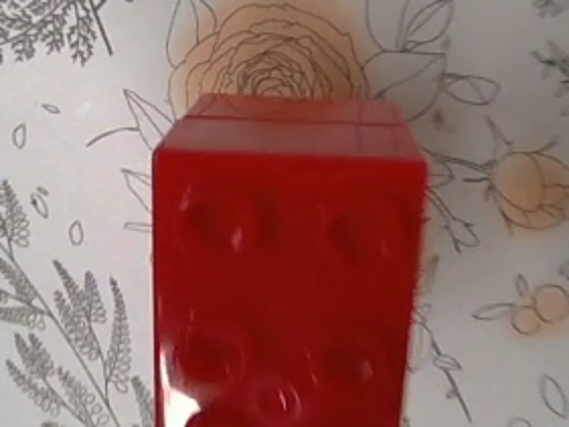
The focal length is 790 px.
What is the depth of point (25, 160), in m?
0.17
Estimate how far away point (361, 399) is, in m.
0.10
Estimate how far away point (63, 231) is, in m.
0.18
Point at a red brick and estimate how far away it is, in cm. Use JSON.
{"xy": [286, 347], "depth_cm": 9.5}
